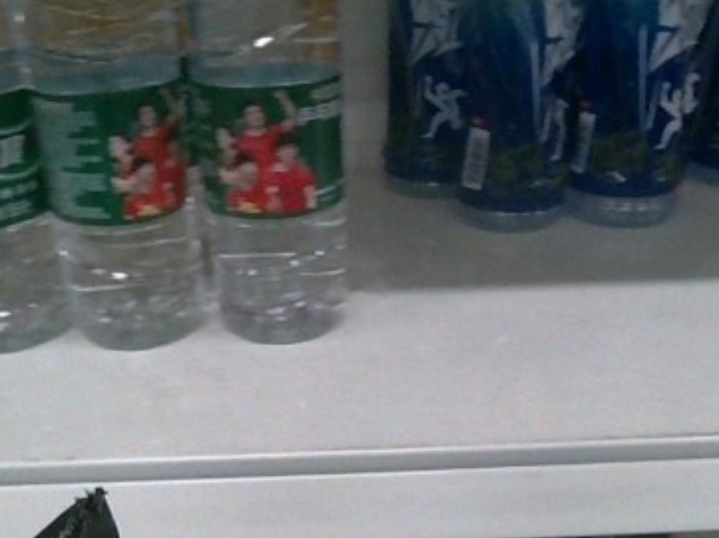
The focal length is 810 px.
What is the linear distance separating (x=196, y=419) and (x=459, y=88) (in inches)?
11.45

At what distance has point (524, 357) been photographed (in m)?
0.354

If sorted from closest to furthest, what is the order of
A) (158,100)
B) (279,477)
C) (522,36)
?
(279,477) < (158,100) < (522,36)

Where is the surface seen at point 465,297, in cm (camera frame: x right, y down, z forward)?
(5.4, 1.6, 41.0)

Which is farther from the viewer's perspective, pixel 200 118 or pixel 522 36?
pixel 522 36

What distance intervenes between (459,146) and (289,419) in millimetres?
268

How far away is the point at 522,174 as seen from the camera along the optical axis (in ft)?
1.554

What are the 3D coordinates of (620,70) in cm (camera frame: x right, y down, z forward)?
(14.6, -11.0, 46.1)

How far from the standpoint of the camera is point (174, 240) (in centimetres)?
35.2

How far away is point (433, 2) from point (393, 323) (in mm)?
212

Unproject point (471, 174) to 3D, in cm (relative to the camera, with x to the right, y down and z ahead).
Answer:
(6.6, -5.5, 48.6)

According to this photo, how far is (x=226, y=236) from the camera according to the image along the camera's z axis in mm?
349

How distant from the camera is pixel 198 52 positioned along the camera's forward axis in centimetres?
32.2

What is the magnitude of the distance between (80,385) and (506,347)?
0.188 meters

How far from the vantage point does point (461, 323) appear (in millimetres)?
385

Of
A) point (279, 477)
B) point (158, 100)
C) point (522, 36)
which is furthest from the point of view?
point (522, 36)

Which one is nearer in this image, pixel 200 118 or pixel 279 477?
pixel 279 477

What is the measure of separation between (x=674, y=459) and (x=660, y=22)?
0.828ft

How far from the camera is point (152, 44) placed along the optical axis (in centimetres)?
32.3

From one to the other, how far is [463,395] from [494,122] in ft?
0.652

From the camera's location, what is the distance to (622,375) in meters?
0.341

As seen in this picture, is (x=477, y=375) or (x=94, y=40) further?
(x=477, y=375)

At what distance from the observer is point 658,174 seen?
477 mm
